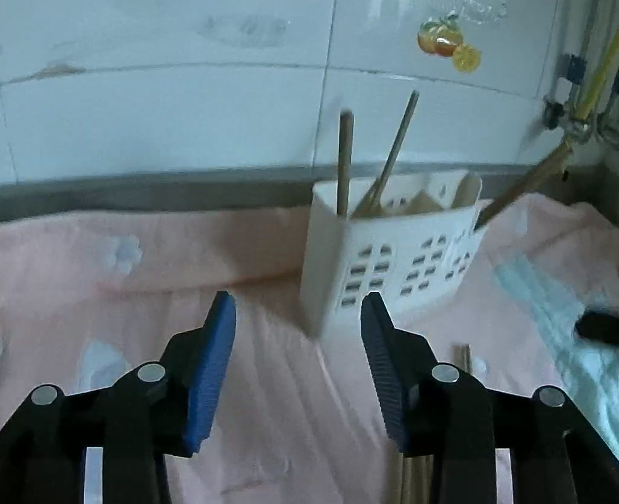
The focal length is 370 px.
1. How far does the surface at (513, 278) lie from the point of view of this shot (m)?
The camera is 0.468 meters from the surface at (513, 278).
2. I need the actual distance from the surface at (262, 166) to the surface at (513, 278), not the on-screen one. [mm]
That's roughly 373 millimeters.
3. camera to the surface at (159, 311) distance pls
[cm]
Approximately 35.2 centimeters.
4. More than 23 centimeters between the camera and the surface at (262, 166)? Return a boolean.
True
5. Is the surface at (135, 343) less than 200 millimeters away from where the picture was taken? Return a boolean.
False
